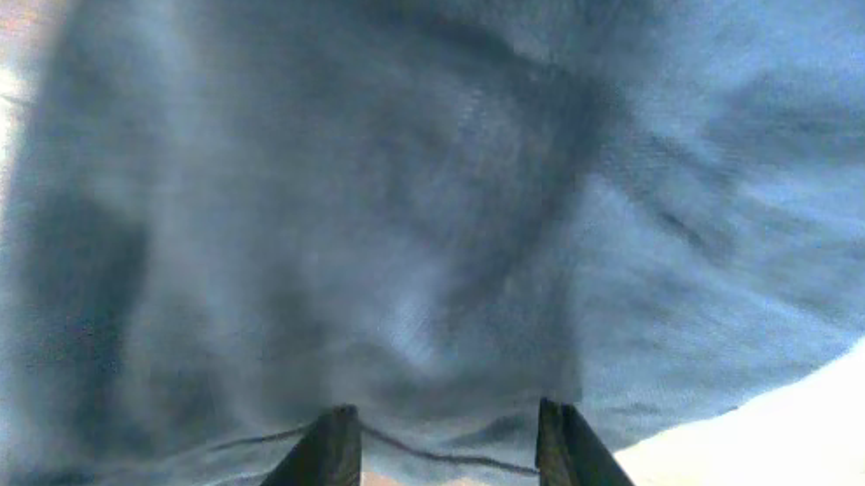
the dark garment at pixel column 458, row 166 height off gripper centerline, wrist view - Up 1.3 inches
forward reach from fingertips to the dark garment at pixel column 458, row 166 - 1.5 inches
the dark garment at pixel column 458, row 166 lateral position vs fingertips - Right 0.3 inches
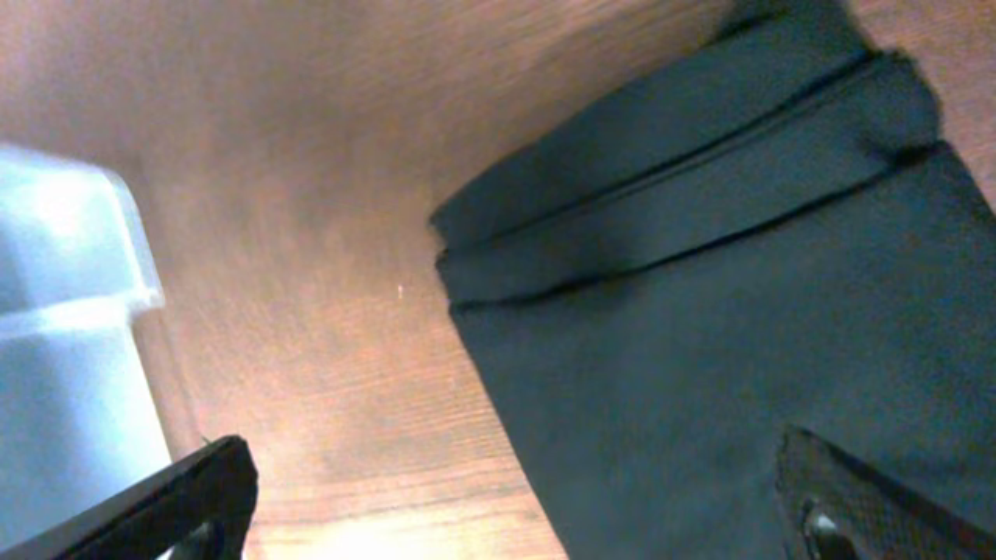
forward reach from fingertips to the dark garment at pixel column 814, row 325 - 3.0 inches
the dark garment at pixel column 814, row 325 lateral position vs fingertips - Right 4.3 inches
